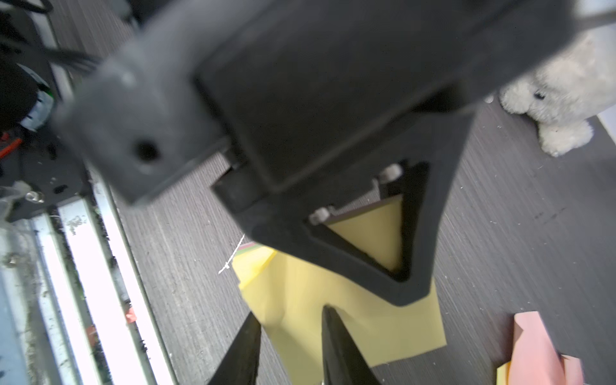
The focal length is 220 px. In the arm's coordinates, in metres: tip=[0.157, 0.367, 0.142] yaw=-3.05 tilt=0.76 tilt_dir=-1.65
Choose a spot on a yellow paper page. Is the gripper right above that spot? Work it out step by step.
Yellow paper page: at (287, 292)
Where the gripper would land: (297, 317)
Error right in the picture ≈ -0.006 m
Error up in the picture ≈ 0.011 m
Picture right, in the arm's axes = (cos(yaw), sin(yaw)) = (cos(-3.05), sin(-3.05)) = (-0.996, -0.091)
Picture up, in the arm's axes = (-sin(yaw), cos(yaw)) = (0.091, -0.996)
Move = error right × picture right + error up × picture up = -0.006 × (-0.996, -0.091) + 0.011 × (0.091, -0.996) = (0.007, -0.010) m
Target = tip + move = (0.157, 0.367) + (0.007, -0.010) = (0.164, 0.357) m
Distance to move = √(0.007² + (-0.010)²) = 0.012 m
Lined up (within 0.02 m)? 0.012 < 0.02, so yes
